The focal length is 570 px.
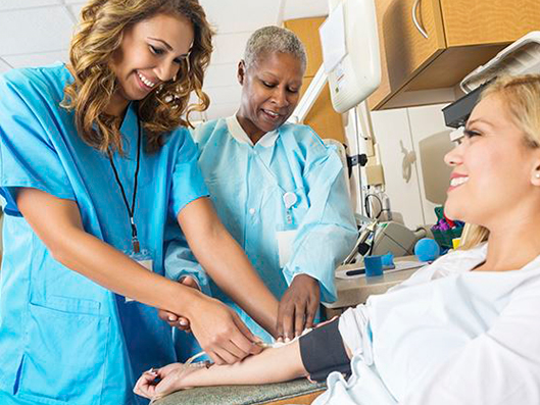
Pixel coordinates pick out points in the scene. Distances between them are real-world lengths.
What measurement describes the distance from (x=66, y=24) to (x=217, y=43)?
3.67ft

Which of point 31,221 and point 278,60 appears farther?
point 278,60

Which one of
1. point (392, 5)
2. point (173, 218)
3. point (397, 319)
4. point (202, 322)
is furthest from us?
point (392, 5)

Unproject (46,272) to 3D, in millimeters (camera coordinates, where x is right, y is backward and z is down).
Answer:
(-462, -1208, 146)

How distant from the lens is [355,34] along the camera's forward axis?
1741mm

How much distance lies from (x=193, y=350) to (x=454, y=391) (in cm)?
83

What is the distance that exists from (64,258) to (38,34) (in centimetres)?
344

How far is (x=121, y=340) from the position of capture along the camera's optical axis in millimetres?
1184

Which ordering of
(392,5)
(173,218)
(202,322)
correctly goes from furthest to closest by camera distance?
1. (392,5)
2. (173,218)
3. (202,322)

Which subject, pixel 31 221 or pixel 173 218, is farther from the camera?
pixel 173 218

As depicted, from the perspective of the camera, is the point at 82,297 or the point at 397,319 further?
the point at 82,297

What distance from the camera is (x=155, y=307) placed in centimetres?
121

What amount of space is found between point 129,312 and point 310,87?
5.68ft

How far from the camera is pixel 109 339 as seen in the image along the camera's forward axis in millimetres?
1177

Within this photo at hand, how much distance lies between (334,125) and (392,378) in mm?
3139

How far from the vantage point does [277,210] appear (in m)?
1.56

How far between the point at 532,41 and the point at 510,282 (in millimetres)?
803

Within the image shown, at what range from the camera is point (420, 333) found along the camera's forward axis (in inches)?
33.5

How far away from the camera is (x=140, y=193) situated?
1.36 m

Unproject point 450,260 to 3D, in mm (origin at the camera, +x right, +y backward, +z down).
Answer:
(342, -1074, 110)

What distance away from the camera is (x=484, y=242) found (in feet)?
3.70

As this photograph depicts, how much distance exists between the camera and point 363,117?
258 centimetres

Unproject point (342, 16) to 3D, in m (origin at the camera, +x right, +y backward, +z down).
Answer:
(0.23, -1.82, -0.59)
